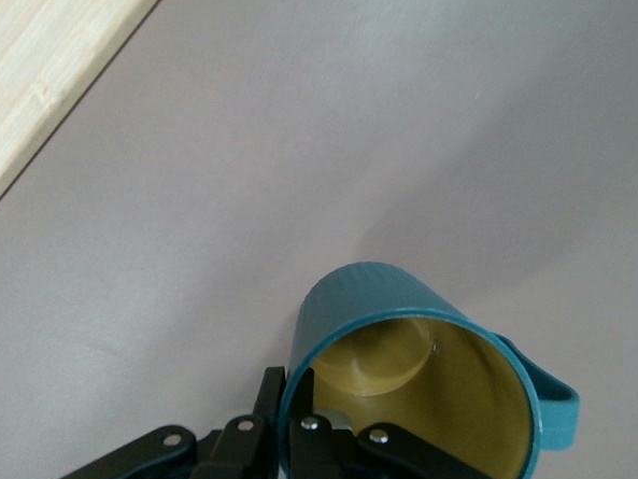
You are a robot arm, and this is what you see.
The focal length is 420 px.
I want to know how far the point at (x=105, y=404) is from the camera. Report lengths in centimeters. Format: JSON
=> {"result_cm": 30}
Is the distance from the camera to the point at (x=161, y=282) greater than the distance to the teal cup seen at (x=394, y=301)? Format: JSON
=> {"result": true}
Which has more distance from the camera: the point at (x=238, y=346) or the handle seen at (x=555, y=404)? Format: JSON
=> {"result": "point at (x=238, y=346)"}
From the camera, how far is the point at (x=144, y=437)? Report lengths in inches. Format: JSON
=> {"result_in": 4}
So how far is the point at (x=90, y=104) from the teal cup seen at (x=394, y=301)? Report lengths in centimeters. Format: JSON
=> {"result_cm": 24}
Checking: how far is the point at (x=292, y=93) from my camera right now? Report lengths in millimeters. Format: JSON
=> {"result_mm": 267}
